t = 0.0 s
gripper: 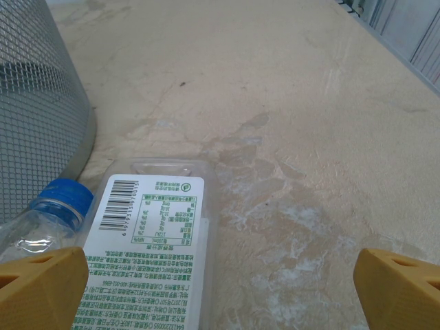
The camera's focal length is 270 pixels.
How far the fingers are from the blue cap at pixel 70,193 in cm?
11.2 cm
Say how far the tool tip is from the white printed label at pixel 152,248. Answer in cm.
4.1 cm
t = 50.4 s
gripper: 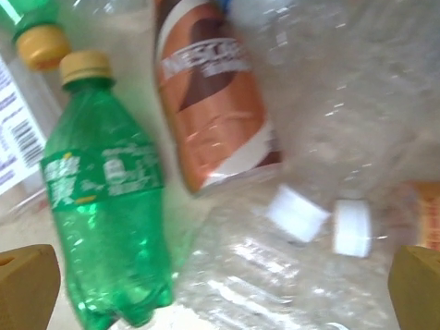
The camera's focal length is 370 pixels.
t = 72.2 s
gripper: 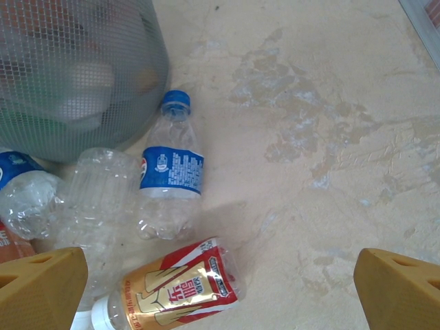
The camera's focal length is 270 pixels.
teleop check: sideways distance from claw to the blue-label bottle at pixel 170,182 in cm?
Left: 4.7 cm
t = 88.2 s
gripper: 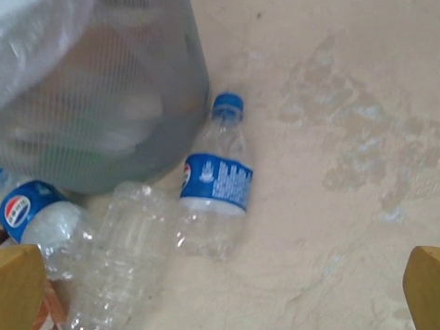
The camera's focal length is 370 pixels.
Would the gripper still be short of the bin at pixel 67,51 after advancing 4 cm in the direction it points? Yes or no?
Yes
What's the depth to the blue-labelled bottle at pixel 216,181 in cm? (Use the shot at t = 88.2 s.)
31.2 cm
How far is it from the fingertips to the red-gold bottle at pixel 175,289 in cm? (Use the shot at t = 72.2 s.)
14.3 cm
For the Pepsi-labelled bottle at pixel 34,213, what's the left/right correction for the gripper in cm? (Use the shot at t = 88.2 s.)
Left: 16.4 cm
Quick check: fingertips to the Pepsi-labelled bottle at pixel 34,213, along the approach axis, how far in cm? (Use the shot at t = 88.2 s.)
17.6 cm
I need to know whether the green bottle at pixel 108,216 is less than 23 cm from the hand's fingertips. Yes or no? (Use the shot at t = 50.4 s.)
Yes
